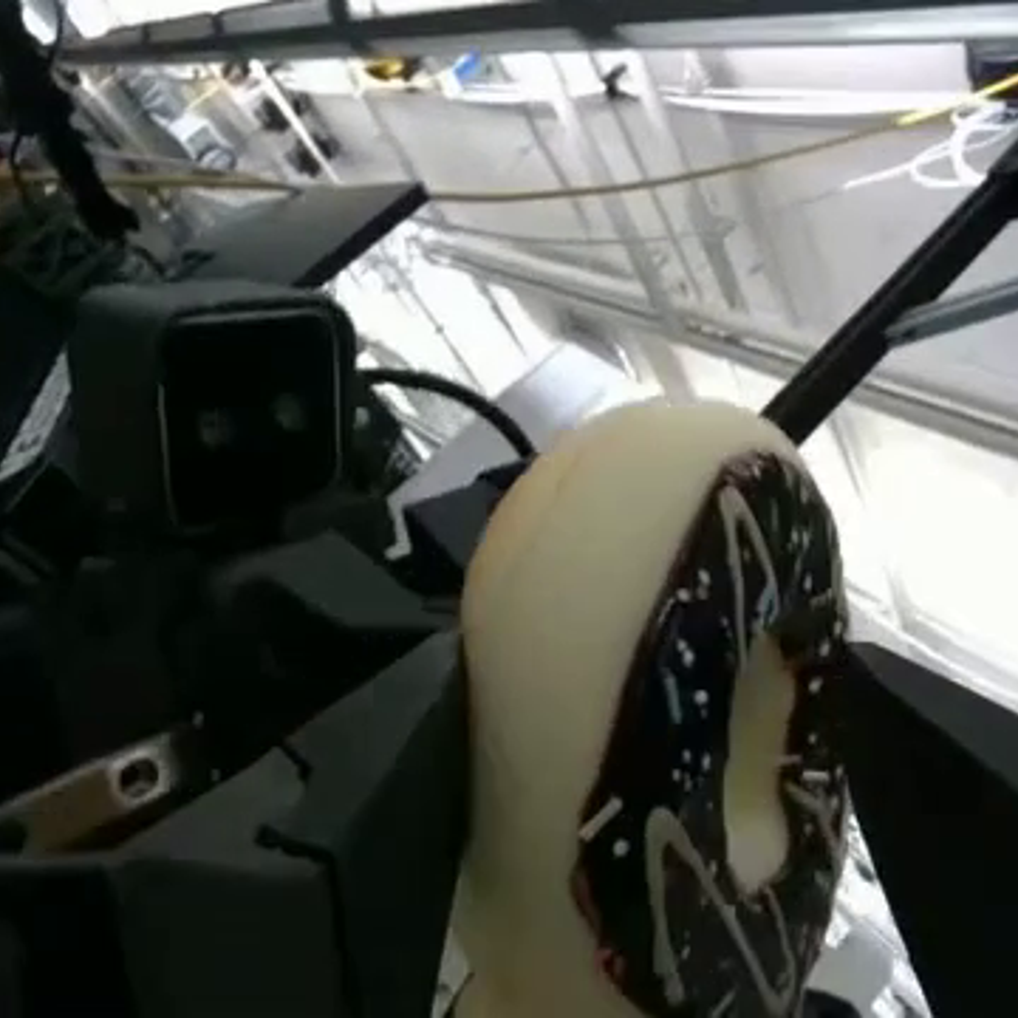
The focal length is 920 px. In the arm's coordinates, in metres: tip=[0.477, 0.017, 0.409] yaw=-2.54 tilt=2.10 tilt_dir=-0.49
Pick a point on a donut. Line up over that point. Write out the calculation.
Donut: at (663, 711)
Where the gripper would land: (490, 911)
Gap right in the image ≈ 0.002 m
Gap up in the image ≈ -0.013 m (measured parallel to the ground, though from here the point appears above the landing spot)
Image right, in the arm's axes = (cos(yaw), sin(yaw)) = (cos(-2.54), sin(-2.54)) = (-0.824, -0.566)
Image up, in the arm's axes = (-sin(yaw), cos(yaw)) = (0.566, -0.824)
Move = gap right × image right + gap up × image up = 0.002 × (-0.824, -0.566) + (-0.013) × (0.566, -0.824) = (-0.009, 0.010) m
New position = tip + move = (0.477, 0.017) + (-0.009, 0.010) = (0.468, 0.027) m
Distance to move = √((-0.009)² + 0.010²) = 0.013 m
Lined up to begin with (within 0.02 m)? 0.013 < 0.02, so yes
